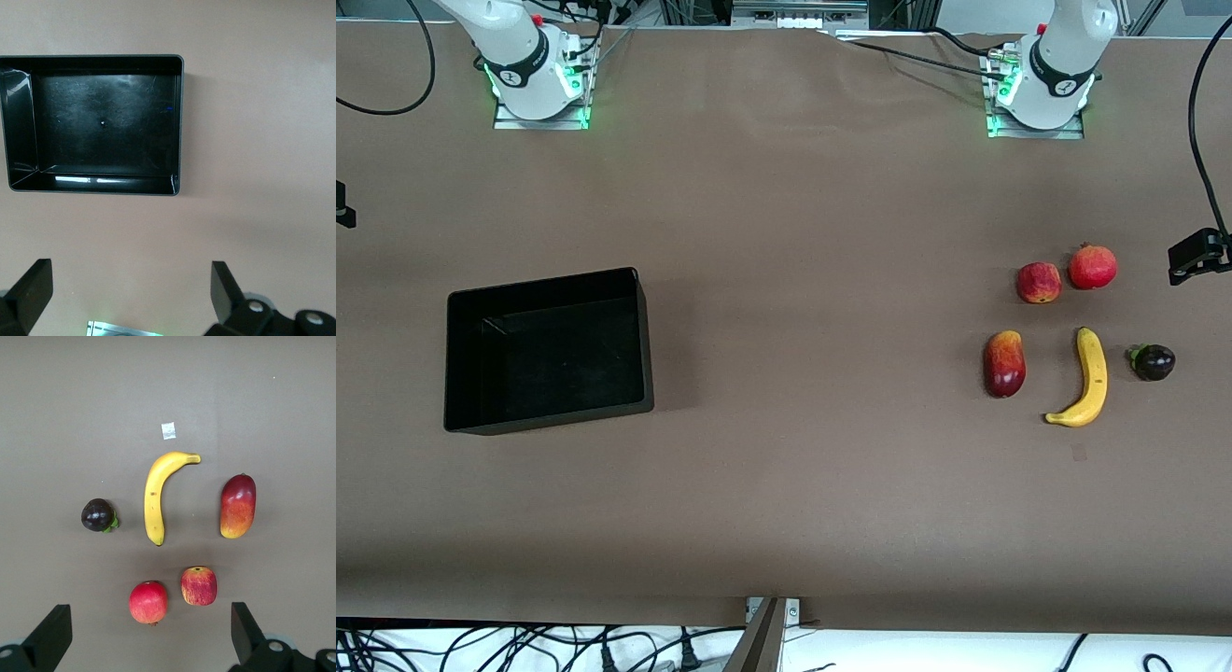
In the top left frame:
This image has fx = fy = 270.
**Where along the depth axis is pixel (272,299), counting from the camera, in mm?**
657 millimetres, roughly.

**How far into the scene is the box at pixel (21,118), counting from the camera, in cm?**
Its depth is about 52.9 centimetres.

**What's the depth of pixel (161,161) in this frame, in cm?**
Looks like 58.4 centimetres.

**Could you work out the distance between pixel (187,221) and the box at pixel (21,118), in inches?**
~16.3 inches

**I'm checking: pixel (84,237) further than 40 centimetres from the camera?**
Yes.

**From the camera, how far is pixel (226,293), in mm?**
About 118 millimetres from the camera.

